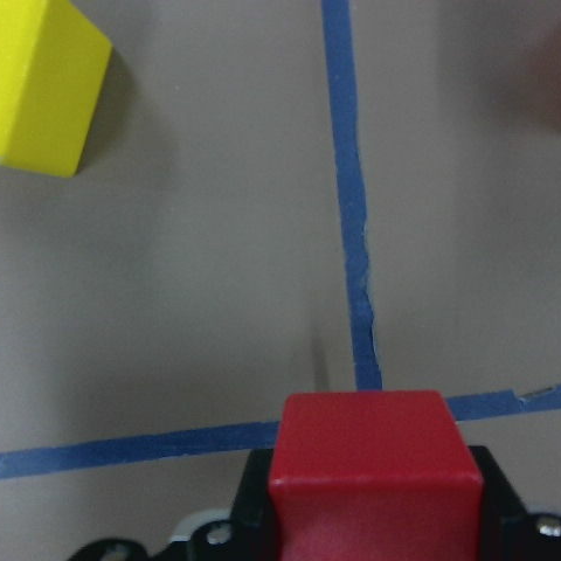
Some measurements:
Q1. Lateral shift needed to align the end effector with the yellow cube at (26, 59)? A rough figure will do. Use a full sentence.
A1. Seen from the wrist camera, the yellow cube at (26, 59) is offset from the fingertips by 9 cm left.

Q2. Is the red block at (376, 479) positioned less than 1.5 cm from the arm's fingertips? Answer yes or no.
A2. no

